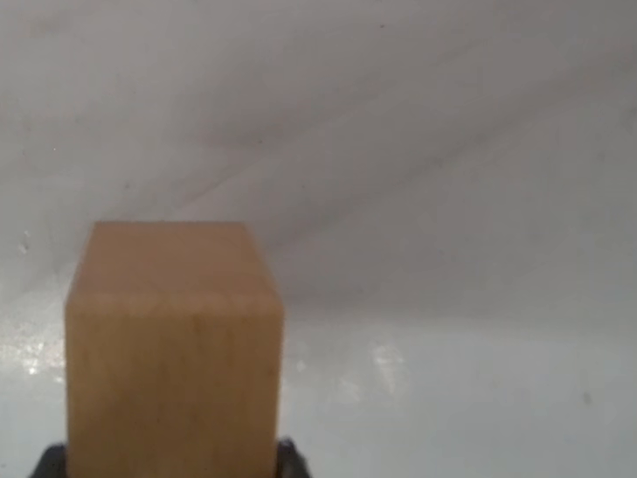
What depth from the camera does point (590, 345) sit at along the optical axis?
6.05 inches

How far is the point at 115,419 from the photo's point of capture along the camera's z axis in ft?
0.260

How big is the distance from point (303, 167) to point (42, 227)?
61 millimetres

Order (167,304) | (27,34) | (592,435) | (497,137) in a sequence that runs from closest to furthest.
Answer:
1. (167,304)
2. (27,34)
3. (497,137)
4. (592,435)

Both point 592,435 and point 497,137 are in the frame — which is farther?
point 592,435

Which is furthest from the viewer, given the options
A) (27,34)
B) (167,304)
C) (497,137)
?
(497,137)

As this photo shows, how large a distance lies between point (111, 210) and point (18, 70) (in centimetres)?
3.6

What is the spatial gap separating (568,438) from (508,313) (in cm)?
3.2

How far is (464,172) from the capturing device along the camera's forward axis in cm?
13.8

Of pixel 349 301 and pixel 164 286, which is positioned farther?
pixel 349 301

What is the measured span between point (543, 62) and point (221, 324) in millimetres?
91

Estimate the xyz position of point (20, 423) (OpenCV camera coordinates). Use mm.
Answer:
(-74, 43, 139)

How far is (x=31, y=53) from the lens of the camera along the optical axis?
114 millimetres

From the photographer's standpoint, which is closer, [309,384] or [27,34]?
[27,34]

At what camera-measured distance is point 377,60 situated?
12.7 centimetres

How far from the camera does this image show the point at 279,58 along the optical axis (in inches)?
4.87

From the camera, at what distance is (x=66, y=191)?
12.4 cm

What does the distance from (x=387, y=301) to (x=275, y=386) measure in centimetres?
6.4

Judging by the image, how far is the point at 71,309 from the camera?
0.075m

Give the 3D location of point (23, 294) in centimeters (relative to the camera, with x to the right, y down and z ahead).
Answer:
(-7.0, 1.3, 13.0)

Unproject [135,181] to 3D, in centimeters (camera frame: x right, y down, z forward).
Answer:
(-4.1, -1.2, 12.6)

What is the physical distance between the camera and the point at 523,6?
0.423ft
